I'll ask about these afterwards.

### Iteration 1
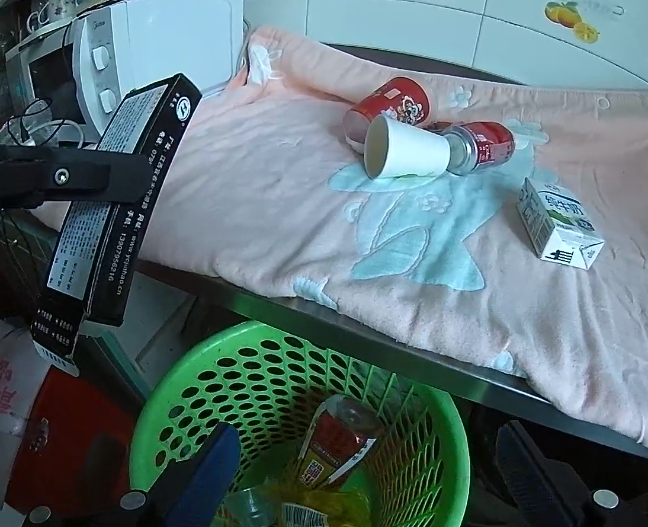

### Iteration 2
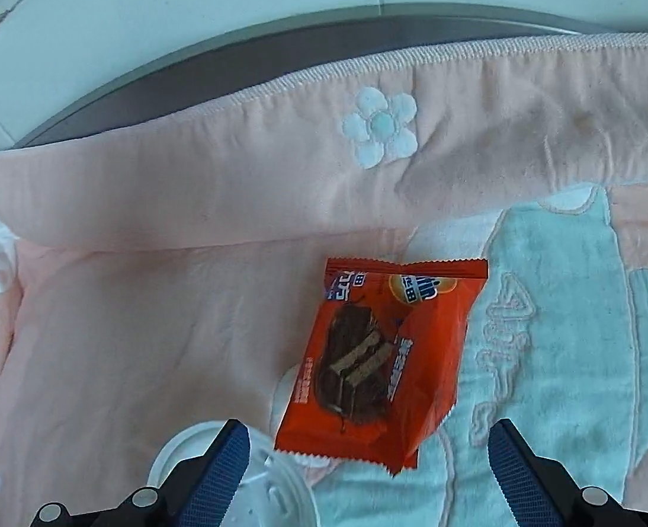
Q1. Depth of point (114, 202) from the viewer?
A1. ~217 millimeters.

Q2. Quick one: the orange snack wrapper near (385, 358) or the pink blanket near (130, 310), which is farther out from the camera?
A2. The pink blanket.

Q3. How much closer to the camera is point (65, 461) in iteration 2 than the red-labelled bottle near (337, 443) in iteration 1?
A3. 134 millimeters.

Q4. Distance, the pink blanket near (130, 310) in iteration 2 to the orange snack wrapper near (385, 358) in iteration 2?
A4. ~180 millimeters.

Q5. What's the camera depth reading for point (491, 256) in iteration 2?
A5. ~191 millimeters.

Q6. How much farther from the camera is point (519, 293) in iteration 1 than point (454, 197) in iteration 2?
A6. 105 millimeters.

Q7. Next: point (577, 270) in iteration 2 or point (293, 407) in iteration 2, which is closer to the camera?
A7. Point (293, 407) in iteration 2.

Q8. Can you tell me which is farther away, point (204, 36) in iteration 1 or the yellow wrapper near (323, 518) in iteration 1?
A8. Point (204, 36) in iteration 1.

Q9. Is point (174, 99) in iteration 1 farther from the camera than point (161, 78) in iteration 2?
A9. No.

